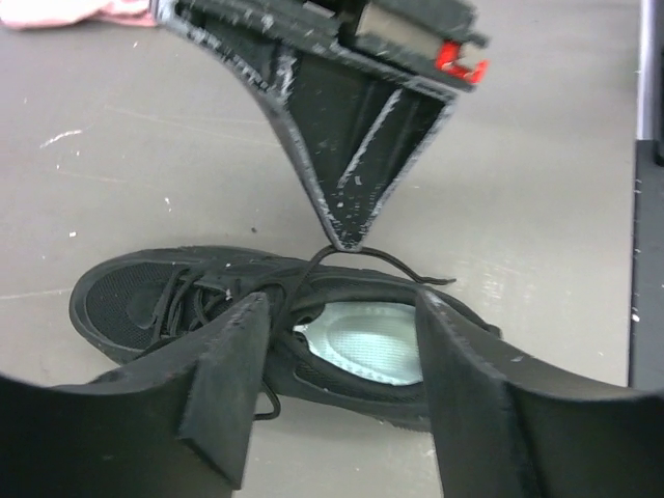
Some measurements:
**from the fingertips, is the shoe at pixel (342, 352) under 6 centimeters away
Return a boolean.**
false

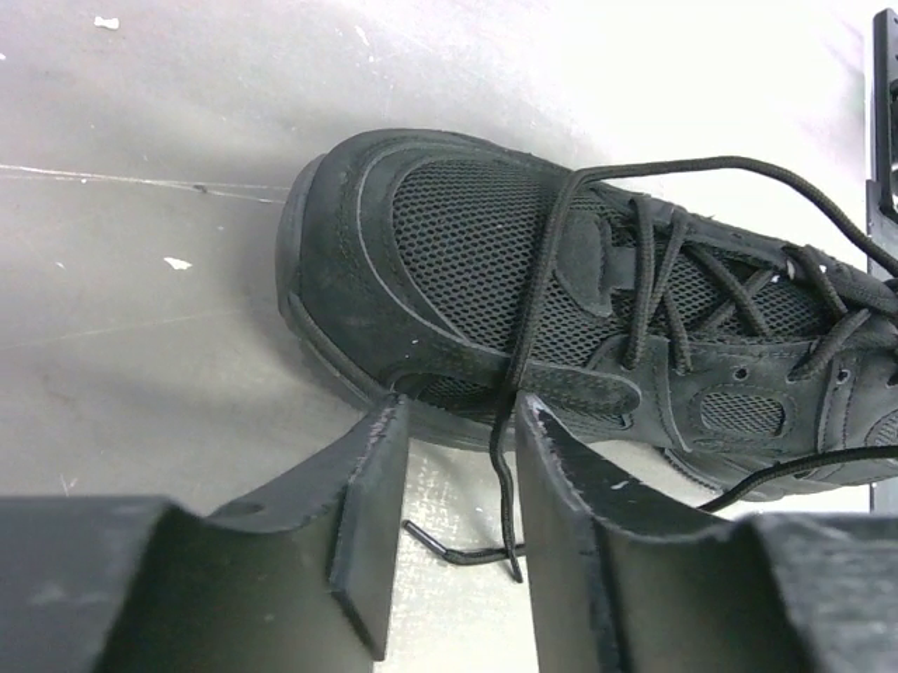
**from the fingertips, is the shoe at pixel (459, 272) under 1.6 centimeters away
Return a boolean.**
false

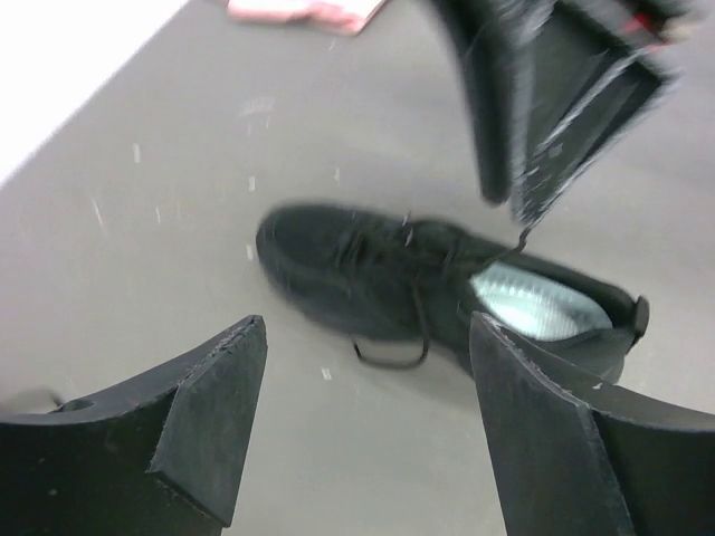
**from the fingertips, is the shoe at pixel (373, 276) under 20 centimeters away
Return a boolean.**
true

